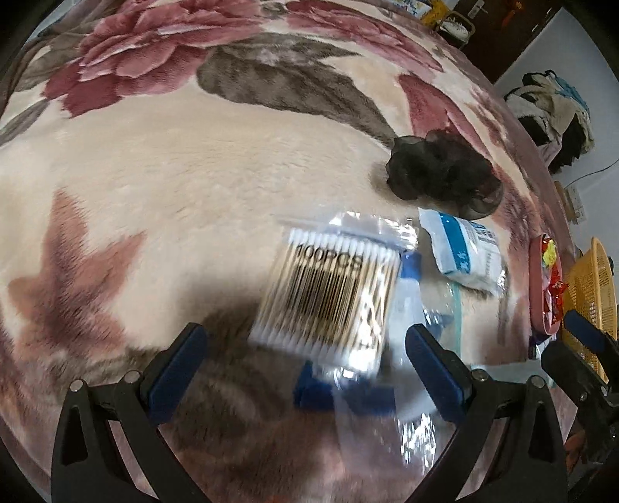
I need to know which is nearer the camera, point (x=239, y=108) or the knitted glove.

no knitted glove in view

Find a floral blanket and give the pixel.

(x=175, y=193)

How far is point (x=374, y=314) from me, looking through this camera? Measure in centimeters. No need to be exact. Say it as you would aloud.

twelve centimetres

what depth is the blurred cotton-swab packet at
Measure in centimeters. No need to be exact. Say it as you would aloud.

twelve centimetres

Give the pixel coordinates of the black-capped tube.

not in frame

